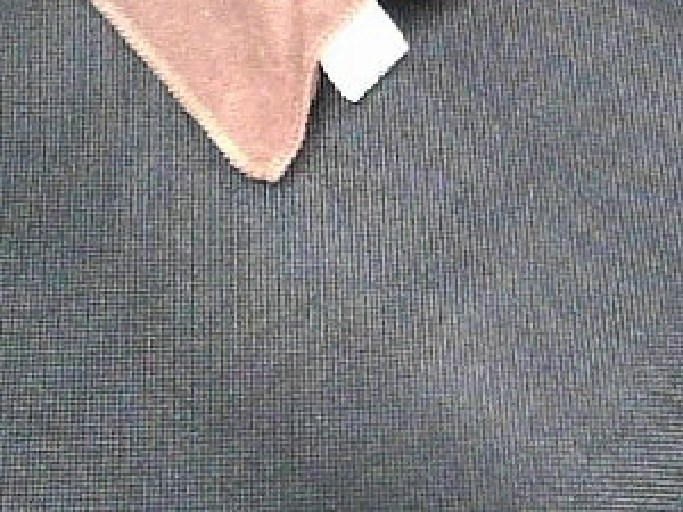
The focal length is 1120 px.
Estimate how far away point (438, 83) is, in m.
0.382
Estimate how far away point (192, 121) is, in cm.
38.1
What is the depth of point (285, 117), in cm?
37.3
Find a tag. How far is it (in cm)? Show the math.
Position in the image: (363, 51)
Endpoints: (331, 82), (392, 20)
Apparent size = √((392 - 331)² + (82 - 20)²) = 87 px
Actual size ≈ 2.9 cm
Distance from the camera = focal length × actual size / apparent size = 1120 × 2.9 / 87 = 37.3 cm
